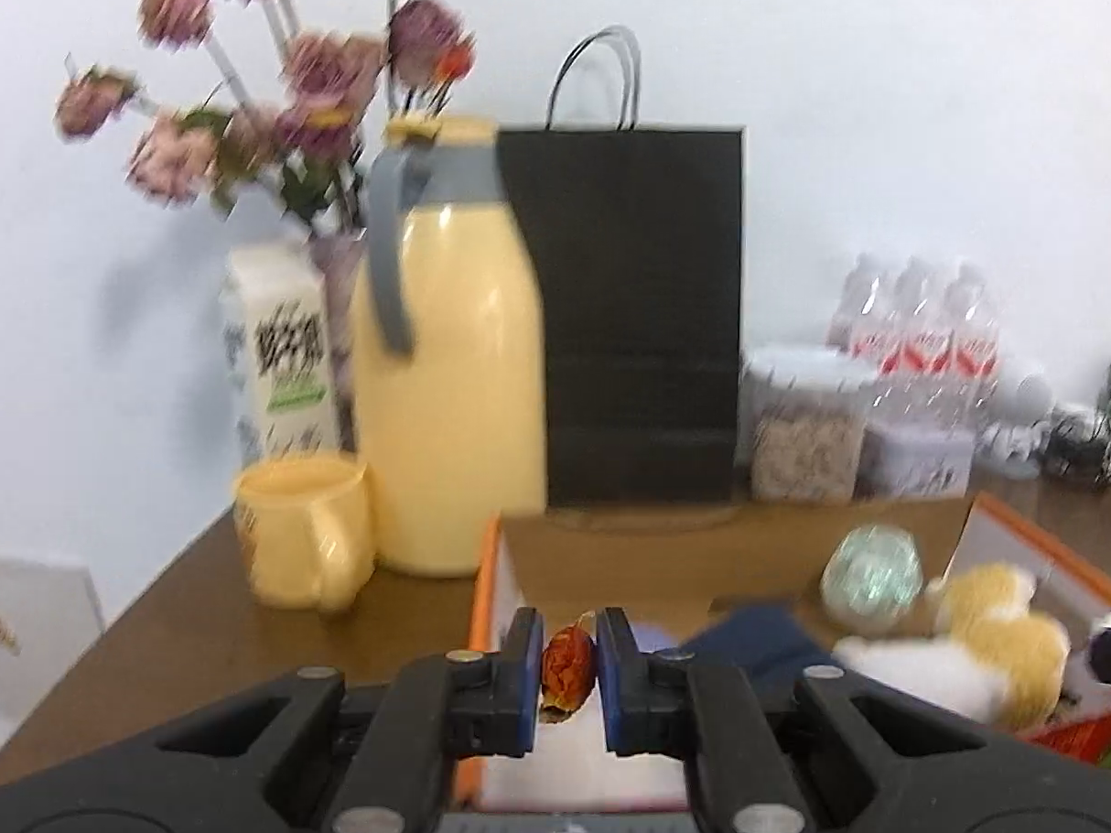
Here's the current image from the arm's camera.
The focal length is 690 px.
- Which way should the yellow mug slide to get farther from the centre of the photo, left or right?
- Left.
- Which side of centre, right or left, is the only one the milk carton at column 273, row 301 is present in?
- Left.
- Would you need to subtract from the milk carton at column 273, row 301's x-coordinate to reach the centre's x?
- No.
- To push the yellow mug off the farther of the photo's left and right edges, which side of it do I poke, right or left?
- Left.
